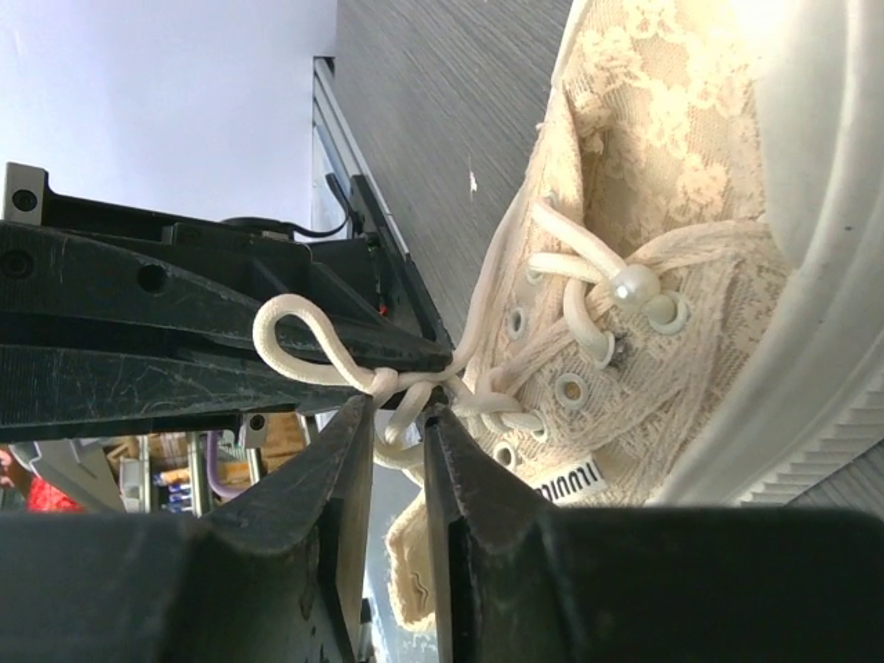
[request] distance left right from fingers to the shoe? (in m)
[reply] 0.058 to the right
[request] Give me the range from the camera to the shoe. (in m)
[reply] 0.116
